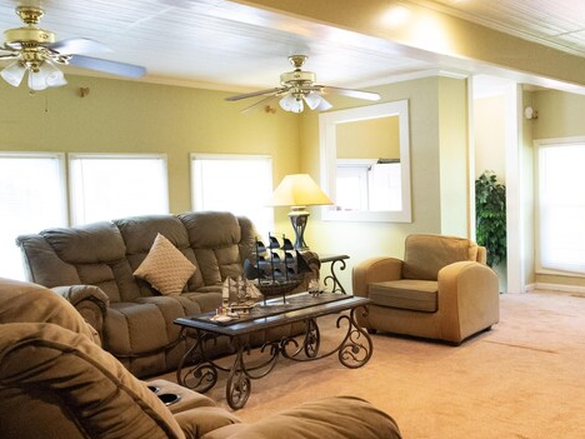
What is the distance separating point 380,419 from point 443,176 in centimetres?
457

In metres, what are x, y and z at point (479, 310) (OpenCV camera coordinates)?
(1.59, 0.78, 5.00)

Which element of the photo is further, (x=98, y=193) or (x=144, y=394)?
(x=98, y=193)

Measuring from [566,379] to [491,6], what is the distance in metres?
2.48

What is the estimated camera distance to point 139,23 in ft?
13.3

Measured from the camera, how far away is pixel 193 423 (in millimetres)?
2041

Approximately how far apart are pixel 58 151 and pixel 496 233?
521cm

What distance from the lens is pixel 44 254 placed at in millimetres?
4357

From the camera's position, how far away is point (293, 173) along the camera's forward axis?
7.24 metres

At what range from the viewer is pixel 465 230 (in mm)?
6315

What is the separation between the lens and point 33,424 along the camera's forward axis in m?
1.10

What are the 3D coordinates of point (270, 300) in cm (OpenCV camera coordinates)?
(-16, 60, 435)

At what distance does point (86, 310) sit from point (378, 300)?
2.48 m

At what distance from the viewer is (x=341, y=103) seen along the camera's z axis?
6858 mm

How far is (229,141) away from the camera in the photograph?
21.6ft

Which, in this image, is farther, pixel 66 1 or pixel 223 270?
pixel 223 270

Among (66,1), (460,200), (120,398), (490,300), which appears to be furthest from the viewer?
(460,200)

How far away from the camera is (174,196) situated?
612 cm

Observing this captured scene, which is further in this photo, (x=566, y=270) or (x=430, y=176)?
(x=566, y=270)

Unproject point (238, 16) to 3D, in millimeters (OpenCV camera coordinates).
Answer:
(-271, -1010, 2963)

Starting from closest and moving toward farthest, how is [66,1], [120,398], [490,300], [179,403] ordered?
[120,398]
[179,403]
[66,1]
[490,300]

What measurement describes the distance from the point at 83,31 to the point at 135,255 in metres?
1.78

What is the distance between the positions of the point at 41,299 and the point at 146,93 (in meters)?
4.87
